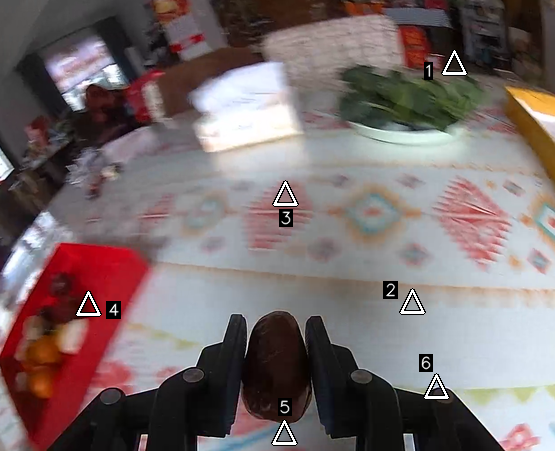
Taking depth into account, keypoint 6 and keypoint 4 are 352 mm apart.
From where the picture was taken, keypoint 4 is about 264 mm away.
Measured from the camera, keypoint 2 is 165 mm away.
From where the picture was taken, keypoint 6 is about 122 mm away.
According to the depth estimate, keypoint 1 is 2402 mm from the camera.
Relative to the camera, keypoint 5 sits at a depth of 130 mm.
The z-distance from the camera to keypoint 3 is 289 mm.
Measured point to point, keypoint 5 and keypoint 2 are 118 mm apart.
